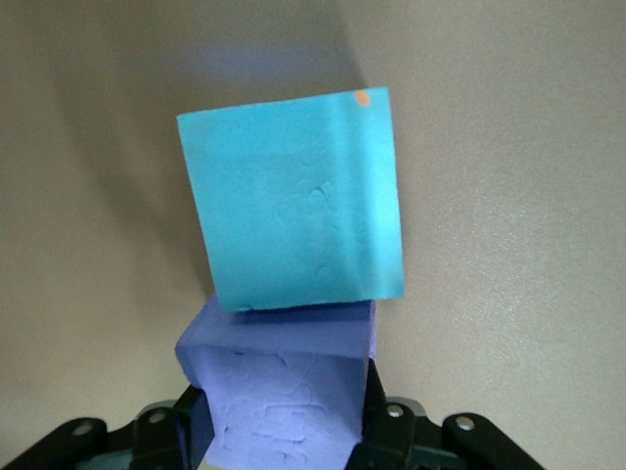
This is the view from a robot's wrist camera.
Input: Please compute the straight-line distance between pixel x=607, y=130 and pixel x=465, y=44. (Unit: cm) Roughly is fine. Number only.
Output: 6
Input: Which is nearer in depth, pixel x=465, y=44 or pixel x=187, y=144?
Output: pixel x=187, y=144
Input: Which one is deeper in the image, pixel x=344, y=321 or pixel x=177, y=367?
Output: pixel x=177, y=367
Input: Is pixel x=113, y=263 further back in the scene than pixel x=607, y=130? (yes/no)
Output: Yes.
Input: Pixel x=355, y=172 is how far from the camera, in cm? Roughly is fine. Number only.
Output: 10
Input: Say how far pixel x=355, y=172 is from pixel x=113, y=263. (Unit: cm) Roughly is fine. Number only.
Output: 16
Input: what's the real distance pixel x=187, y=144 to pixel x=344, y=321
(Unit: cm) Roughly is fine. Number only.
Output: 7
